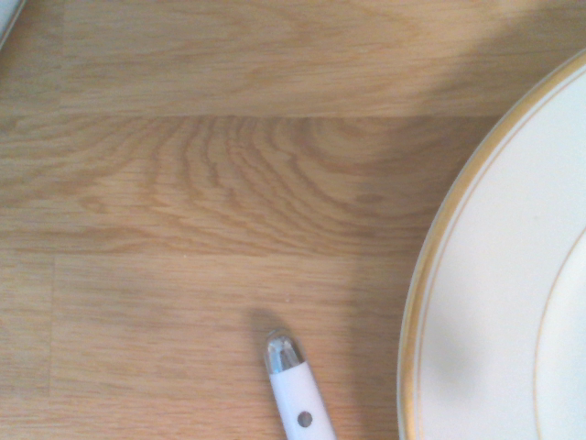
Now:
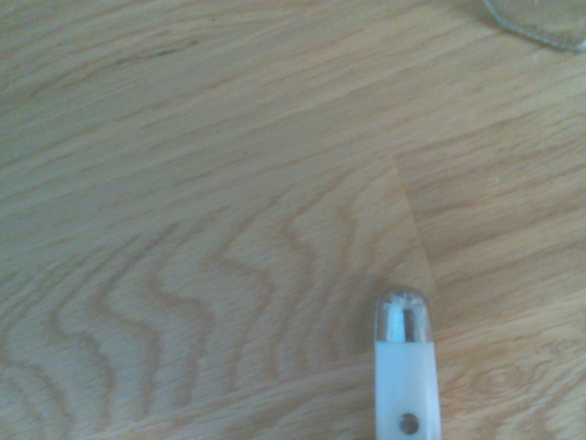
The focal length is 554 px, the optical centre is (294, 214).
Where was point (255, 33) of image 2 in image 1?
out of view
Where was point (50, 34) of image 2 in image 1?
out of view
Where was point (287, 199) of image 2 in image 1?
out of view
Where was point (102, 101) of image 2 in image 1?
out of view
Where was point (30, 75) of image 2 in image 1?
out of view
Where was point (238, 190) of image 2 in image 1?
out of view
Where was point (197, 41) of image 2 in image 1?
out of view
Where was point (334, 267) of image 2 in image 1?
out of view
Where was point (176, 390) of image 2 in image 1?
out of view
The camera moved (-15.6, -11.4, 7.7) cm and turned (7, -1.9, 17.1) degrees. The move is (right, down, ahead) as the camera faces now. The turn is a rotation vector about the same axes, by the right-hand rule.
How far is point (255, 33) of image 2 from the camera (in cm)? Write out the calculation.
Same point in image 1: out of view, so can't triangulate
Estimated depth ~ 17.3 cm
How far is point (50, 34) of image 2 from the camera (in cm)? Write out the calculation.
Same point in image 1: out of view, so can't triangulate
Estimated depth ~ 17.9 cm
